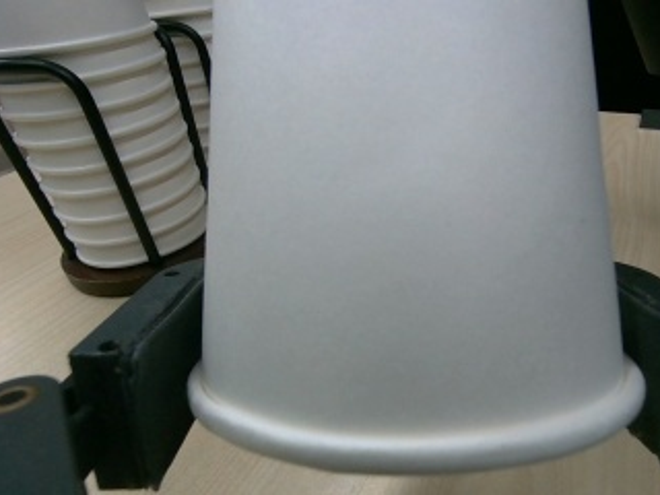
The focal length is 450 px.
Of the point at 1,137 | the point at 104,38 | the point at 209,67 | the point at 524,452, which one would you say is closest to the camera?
the point at 524,452

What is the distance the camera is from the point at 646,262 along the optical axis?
0.227 metres

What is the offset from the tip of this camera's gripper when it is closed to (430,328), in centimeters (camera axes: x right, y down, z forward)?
(-0.5, 0.4, -5.6)

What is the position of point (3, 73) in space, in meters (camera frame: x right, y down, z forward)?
(-0.150, -0.080, 0.213)

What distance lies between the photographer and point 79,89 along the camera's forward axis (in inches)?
8.28

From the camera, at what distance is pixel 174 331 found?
7.6cm

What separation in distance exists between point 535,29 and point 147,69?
22.4 cm

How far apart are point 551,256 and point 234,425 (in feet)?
0.165

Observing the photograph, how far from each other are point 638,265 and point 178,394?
0.795 ft

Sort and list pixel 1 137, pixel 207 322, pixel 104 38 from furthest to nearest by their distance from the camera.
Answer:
pixel 1 137
pixel 104 38
pixel 207 322

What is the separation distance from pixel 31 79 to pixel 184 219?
3.90 inches

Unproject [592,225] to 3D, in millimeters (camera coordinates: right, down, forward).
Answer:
(39, -3, 63)

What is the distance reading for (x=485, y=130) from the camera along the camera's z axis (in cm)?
5.7

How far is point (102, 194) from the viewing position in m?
0.243

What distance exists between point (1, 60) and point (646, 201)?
1.191ft

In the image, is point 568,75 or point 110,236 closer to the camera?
point 568,75

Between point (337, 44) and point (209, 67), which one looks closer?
point (337, 44)

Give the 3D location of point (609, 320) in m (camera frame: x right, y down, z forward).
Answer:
(0.042, 0.011, 0.064)

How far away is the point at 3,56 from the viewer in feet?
0.691

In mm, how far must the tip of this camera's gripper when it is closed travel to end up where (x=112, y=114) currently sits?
185

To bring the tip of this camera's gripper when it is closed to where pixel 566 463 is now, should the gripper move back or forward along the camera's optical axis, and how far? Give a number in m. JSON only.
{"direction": "forward", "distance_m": 0.038}

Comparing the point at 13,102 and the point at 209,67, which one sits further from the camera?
the point at 209,67

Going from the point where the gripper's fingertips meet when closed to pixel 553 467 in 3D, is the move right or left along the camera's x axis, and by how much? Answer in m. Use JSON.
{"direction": "right", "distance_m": 0.059}

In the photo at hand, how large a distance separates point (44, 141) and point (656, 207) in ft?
1.159

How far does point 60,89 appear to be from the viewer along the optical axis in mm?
215

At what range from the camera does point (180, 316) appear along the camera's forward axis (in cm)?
7.8

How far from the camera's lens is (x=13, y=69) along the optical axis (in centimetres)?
20.9
